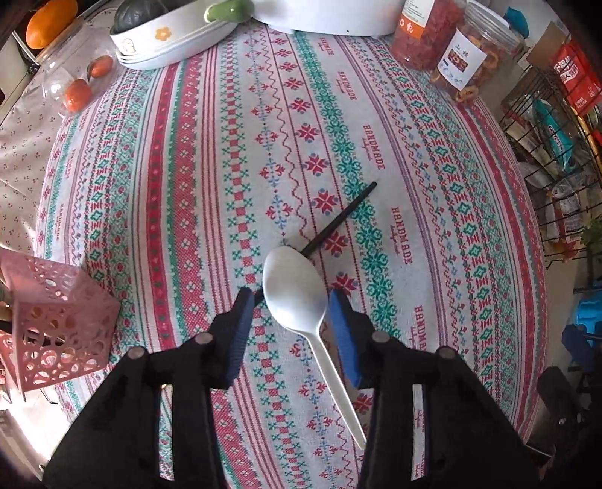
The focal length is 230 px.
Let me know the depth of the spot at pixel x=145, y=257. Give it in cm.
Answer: approx. 14.4 cm
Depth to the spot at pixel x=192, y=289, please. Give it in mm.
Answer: approx. 140 mm
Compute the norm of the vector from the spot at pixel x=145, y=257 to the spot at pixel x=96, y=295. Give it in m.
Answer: approx. 0.050 m
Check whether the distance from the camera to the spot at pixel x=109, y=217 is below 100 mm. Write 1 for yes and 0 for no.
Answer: 0
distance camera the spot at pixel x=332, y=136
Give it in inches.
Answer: approx. 6.3 in
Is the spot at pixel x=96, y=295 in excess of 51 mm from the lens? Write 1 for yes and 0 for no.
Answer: 1
